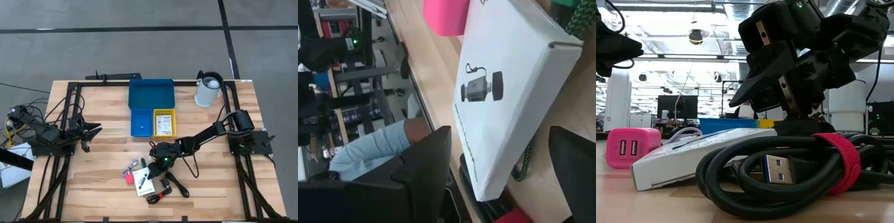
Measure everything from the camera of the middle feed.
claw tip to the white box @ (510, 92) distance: 2cm
